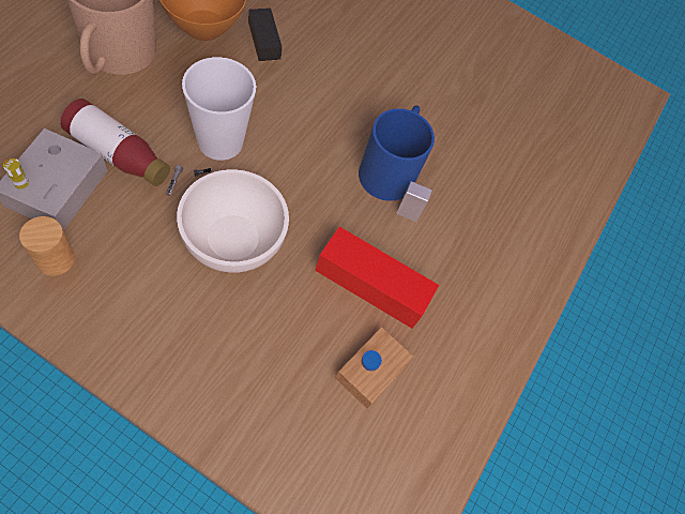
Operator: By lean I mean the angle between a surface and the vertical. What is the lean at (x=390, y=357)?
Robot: 90 degrees
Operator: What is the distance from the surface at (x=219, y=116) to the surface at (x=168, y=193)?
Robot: 120 millimeters
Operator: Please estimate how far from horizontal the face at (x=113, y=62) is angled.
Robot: 86 degrees
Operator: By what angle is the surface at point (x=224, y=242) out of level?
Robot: 0 degrees
